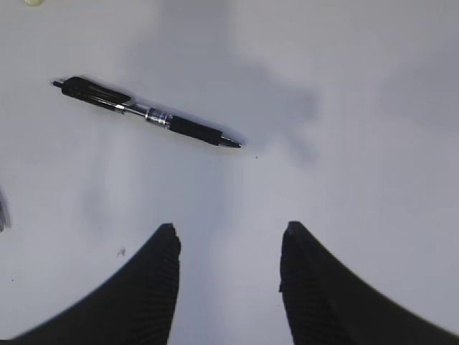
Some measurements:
Question: Compute the distance along the gripper's forward axis from the finger tips to the pen located at (79, 88). Give it in inches. Just the number.
Answer: 6.4

Question: how far sideways is the pen located at (79, 88) from the tool tip
Give it in inches.
Answer: 4.2 to the left

